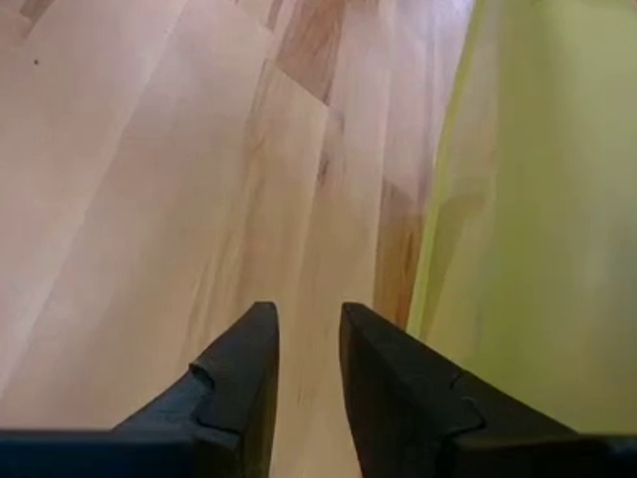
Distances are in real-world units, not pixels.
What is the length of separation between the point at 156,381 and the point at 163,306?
2.6 cm

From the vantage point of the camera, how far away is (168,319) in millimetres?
179

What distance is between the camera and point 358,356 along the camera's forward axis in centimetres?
9.0

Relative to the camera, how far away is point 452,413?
65mm

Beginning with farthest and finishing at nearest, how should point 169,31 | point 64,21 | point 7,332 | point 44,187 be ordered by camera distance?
point 169,31
point 64,21
point 44,187
point 7,332

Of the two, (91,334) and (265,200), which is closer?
(91,334)

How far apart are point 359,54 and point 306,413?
22.6 cm

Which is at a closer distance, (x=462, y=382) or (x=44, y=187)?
(x=462, y=382)

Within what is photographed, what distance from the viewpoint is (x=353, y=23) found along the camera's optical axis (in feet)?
1.124

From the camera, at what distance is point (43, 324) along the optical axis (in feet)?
0.493

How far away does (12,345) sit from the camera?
142mm

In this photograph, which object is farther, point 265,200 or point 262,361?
point 265,200

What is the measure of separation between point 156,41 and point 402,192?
15.7 centimetres

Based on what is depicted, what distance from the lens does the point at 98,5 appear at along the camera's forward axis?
0.206 meters

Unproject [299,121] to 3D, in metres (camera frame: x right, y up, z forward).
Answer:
(-0.010, 0.060, 0.268)

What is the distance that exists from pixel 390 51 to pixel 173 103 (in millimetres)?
198

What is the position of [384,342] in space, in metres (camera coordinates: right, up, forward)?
(0.010, -0.017, 0.086)

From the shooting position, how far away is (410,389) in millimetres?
71

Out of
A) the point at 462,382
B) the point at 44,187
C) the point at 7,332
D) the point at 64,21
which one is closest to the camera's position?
the point at 462,382

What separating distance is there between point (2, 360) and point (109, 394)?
0.033 metres

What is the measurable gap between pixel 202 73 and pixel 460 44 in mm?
292

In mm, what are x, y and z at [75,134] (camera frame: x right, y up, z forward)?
(-86, 37, 179)

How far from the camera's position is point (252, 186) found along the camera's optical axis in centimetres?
22.9
